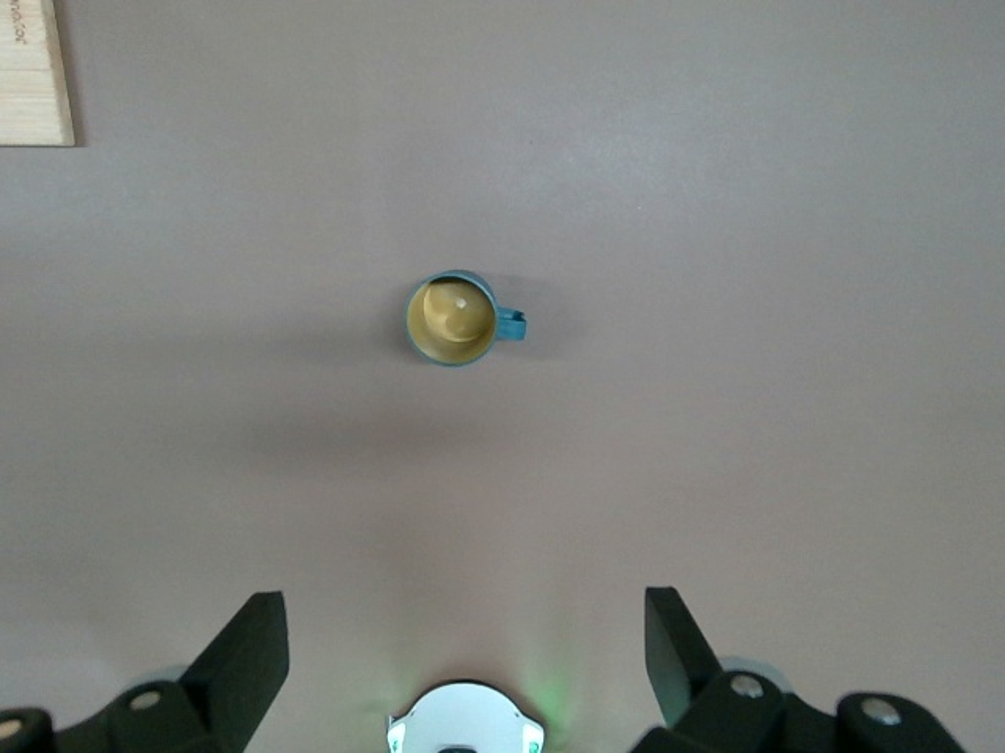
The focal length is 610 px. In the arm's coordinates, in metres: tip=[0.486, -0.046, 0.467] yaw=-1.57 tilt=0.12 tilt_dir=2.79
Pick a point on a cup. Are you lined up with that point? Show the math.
Cup: at (456, 320)
Spot straight below the gripper: (509, 335)
Gap right in the image ≈ -0.051 m
Gap up in the image ≈ 0.018 m
Image right, in the arm's axes = (cos(yaw), sin(yaw)) = (cos(-1.57), sin(-1.57)) = (0.001, -1.000)
Image up, in the arm's axes = (-sin(yaw), cos(yaw)) = (1.000, 0.001)
Move = gap right × image right + gap up × image up = -0.051 × (0.001, -1.000) + 0.018 × (1.000, 0.001) = (0.018, 0.051) m
Target = tip + move = (0.486, -0.046) + (0.018, 0.051) = (0.504, 0.005) m
Length of the move = √(0.018² + 0.051²) = 0.054 m
Lined up (within 0.02 m)? 0.054 ≥ 0.02, so no
